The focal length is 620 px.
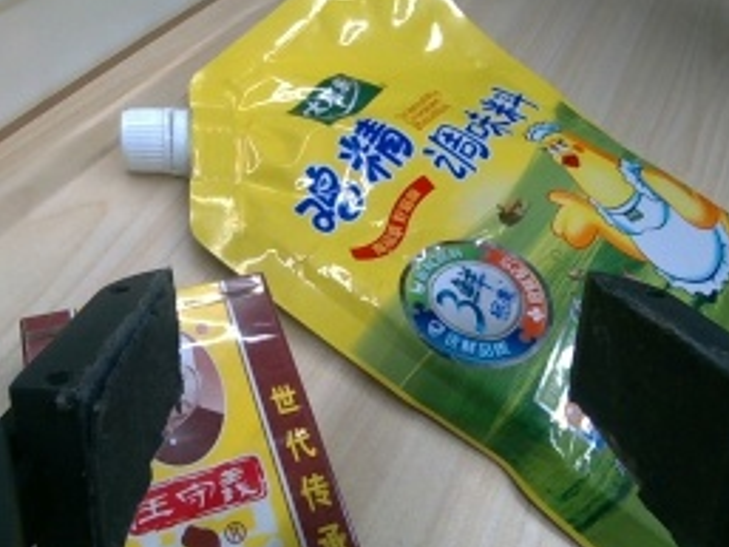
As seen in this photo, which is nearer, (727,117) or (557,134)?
(557,134)

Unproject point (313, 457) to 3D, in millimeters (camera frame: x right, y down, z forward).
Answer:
(-11, 40, 134)

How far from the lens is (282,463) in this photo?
132 mm

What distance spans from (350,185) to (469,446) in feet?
0.280

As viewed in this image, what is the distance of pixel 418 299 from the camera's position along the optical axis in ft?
0.568

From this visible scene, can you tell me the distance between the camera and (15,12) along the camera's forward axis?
6.44 inches

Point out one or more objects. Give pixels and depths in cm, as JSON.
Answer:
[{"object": "yellow spouted pouch", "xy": [460, 236], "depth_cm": 18.8}]

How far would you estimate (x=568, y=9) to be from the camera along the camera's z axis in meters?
0.319

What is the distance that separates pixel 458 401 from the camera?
16.5cm

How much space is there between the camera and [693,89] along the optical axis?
302 millimetres

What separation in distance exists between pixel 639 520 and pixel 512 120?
133 millimetres

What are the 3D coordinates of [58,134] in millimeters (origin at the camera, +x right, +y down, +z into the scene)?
(-103, -47, 200)

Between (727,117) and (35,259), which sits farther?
(727,117)

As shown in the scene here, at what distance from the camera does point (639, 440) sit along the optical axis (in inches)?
3.49

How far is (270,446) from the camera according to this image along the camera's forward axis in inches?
5.26

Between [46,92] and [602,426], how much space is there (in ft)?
0.629

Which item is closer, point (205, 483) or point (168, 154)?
point (205, 483)

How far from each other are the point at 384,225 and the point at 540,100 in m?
0.094
